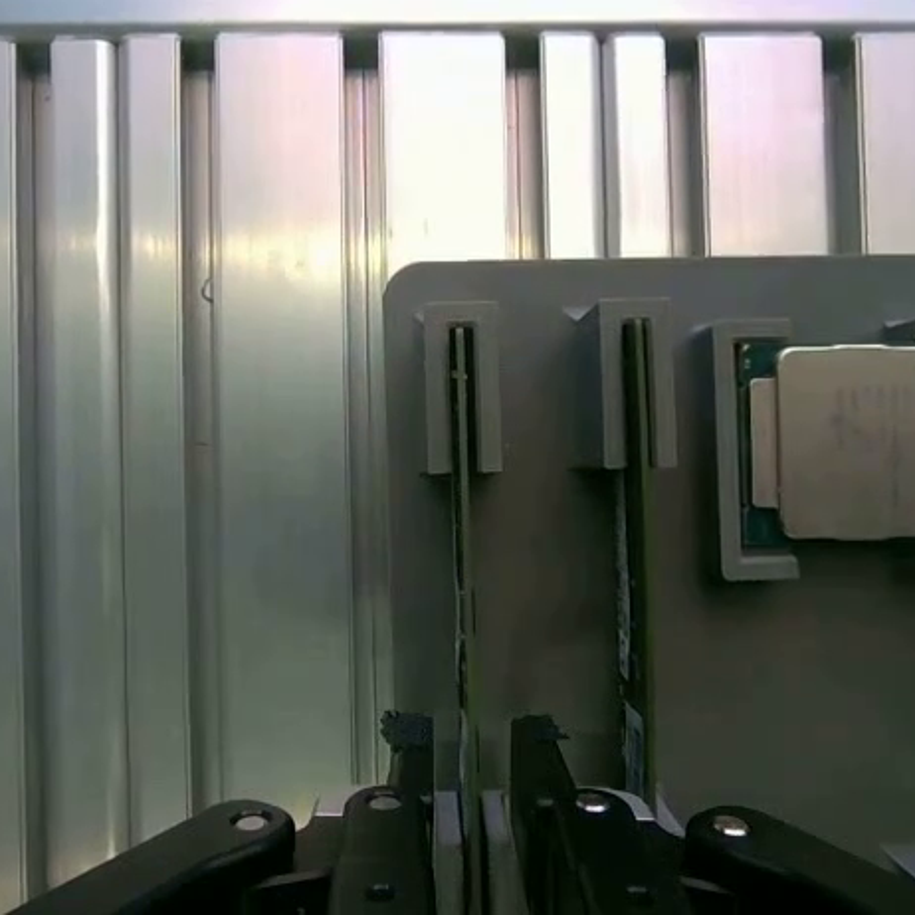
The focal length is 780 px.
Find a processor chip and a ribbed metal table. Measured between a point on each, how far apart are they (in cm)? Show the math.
Processor chip: pixel (852, 440), depth ~ 17.1 cm
Ribbed metal table: pixel (100, 460), depth ~ 18.7 cm
Difference across the image ~ 17.3 cm
Depth difference = 18.7 - 17.1 = 1.6 cm
Distance = sqrt(difference across the image**2 + depth difference**2) = sqrt(17.3**2 + 1.6**2) = 17.4 cm
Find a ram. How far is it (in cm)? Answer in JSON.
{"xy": [460, 559], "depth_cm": 16.7}
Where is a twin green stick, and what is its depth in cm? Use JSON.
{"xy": [628, 559], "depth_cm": 17.0}
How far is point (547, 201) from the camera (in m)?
0.19
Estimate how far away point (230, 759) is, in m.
0.19
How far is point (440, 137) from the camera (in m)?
0.19
